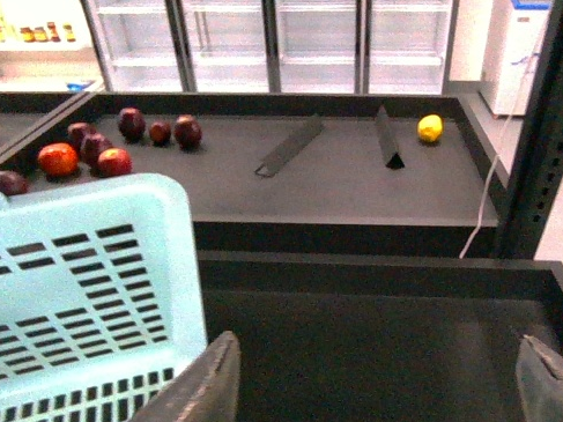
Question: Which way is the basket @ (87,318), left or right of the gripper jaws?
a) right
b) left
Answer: b) left

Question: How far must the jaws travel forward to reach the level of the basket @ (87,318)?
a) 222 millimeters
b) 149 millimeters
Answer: a) 222 millimeters

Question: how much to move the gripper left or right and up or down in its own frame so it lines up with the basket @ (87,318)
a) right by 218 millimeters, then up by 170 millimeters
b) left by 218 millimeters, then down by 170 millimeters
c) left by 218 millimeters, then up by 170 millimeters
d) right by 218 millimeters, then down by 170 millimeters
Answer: b) left by 218 millimeters, then down by 170 millimeters

